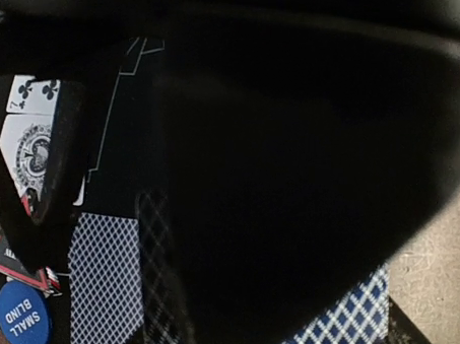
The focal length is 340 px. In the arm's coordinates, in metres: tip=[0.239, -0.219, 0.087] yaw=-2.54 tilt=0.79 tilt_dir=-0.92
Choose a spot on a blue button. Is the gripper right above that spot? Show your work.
Blue button: pixel (23, 317)
Going straight down, the gripper lands at: (286, 284)
Offset right in the picture ≈ -0.163 m
Offset up in the picture ≈ -0.040 m
Picture right, in the arm's axes = (cos(yaw), sin(yaw)) = (cos(-2.54), sin(-2.54)) = (-0.824, -0.566)
Picture up, in the arm's axes = (-sin(yaw), cos(yaw)) = (0.566, -0.824)
Move = offset right × picture right + offset up × picture up = -0.163 × (-0.824, -0.566) + (-0.040) × (0.566, -0.824) = (0.112, 0.125) m
New position = tip + move = (0.239, -0.219) + (0.112, 0.125) = (0.351, -0.094) m
Distance to move = √(0.112² + 0.125²) = 0.168 m
Lined up (within 0.02 m)? 0.168 ≥ 0.02, so no
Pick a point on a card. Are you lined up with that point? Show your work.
Card: pixel (33, 96)
Going straight down, the gripper lands at: (286, 284)
Offset right in the picture ≈ -0.182 m
Offset up in the picture ≈ 0.111 m
Picture right, in the arm's axes = (cos(yaw), sin(yaw)) = (cos(-2.54), sin(-2.54)) = (-0.824, -0.566)
Picture up, in the arm's axes = (-sin(yaw), cos(yaw)) = (0.566, -0.824)
Move = offset right × picture right + offset up × picture up = -0.182 × (-0.824, -0.566) + 0.111 × (0.566, -0.824) = (0.213, 0.012) m
New position = tip + move = (0.239, -0.219) + (0.213, 0.012) = (0.452, -0.207) m
Distance to move = √(0.213² + 0.012²) = 0.213 m
Lined up (within 0.02 m)? 0.213 ≥ 0.02, so no
